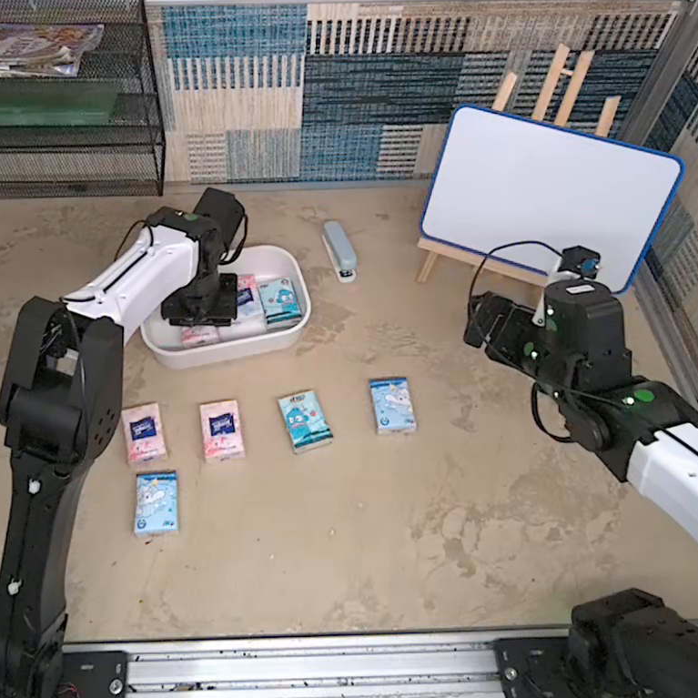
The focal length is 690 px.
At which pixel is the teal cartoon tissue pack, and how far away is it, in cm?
(306, 425), 91.6 cm
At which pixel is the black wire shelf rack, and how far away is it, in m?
(124, 158), 1.214 m
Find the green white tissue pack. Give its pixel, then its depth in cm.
(279, 298), 104.2 cm
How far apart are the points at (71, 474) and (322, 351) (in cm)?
50.4
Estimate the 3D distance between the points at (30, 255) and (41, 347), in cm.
59.7
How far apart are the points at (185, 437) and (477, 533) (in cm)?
39.1
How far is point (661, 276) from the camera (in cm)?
113.2
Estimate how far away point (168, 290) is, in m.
0.715
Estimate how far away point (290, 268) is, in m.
1.039
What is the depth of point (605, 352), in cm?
61.8
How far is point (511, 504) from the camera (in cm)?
87.5
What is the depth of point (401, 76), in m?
1.109
